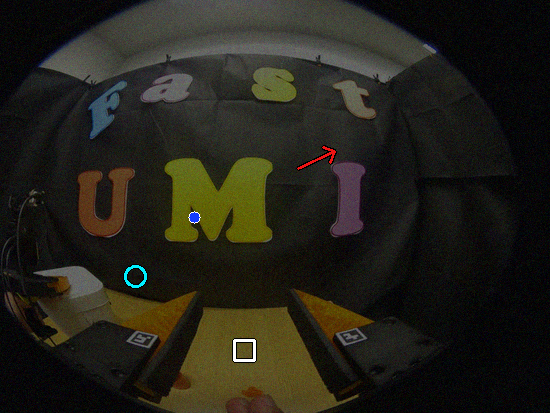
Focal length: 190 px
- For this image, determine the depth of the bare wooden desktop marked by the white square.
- approx. 38.7 centimeters
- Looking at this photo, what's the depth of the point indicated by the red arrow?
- approx. 65.7 centimeters
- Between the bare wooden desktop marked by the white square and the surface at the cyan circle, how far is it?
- approx. 49.9 centimeters
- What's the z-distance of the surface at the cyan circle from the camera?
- approx. 49.3 centimeters
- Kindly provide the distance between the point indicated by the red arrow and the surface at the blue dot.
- approx. 57.5 centimeters
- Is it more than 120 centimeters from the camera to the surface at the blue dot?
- no
